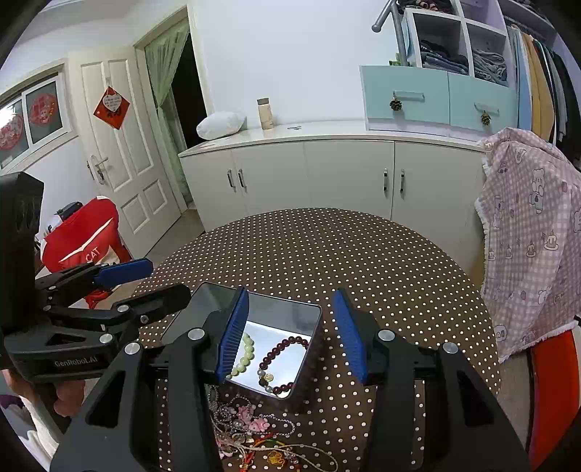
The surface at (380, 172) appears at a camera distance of eighty-two centimetres.
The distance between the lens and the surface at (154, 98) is one hundred sixty-two centimetres.
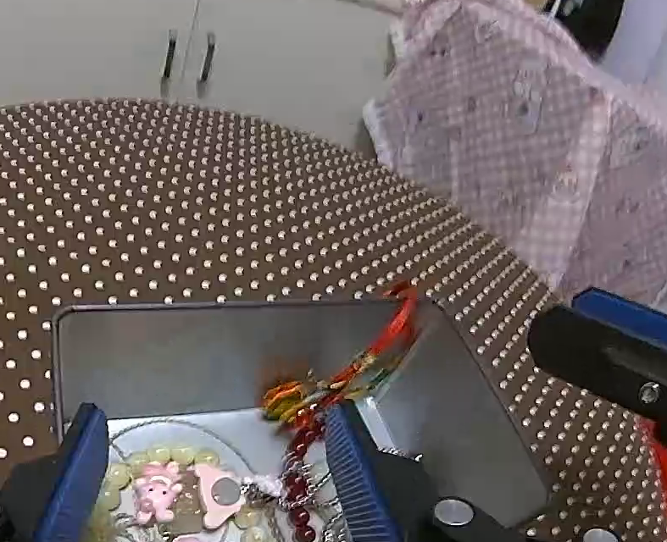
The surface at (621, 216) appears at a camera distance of eighty-eight centimetres.
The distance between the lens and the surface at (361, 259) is thirty-two centimetres.
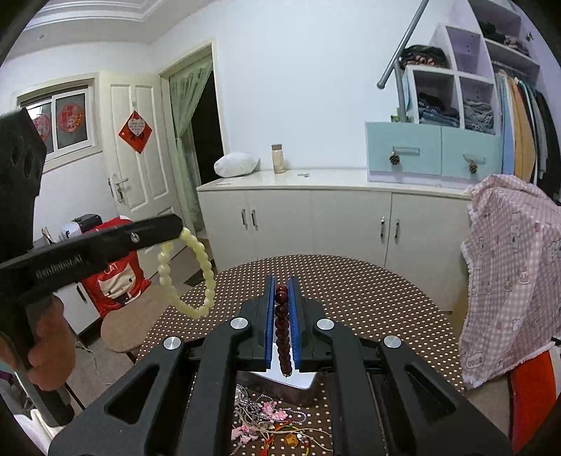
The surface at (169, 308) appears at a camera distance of forty-one centimetres.
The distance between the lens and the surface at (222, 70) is one hundred thirty-six centimetres.
